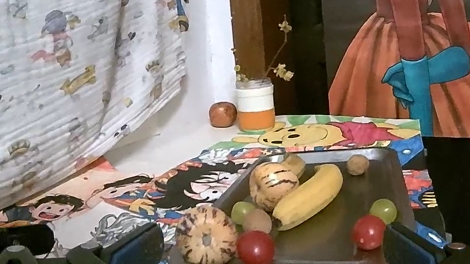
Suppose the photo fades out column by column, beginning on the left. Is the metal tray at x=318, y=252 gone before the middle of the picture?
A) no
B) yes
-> A) no
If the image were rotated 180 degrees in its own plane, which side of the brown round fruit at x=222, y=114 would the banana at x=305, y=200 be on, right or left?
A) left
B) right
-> A) left
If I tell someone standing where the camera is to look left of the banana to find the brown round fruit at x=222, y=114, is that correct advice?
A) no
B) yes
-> B) yes
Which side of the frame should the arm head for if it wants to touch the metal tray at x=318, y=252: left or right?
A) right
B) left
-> A) right
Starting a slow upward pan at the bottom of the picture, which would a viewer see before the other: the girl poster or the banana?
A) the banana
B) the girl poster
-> A) the banana
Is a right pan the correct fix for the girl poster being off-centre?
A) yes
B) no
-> A) yes
